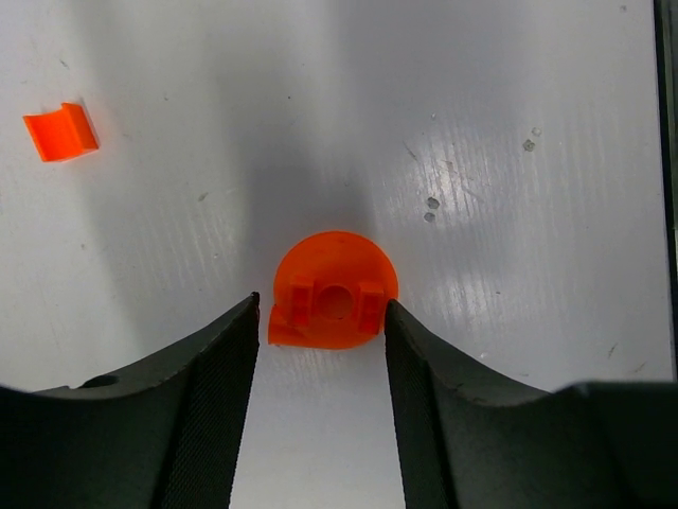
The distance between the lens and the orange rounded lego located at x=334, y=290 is 5.8 inches.
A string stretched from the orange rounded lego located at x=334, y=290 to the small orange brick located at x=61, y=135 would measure 4.3 inches.
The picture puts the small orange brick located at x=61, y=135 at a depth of 5.6 inches.
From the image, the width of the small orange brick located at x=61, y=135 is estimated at 0.8 inches.
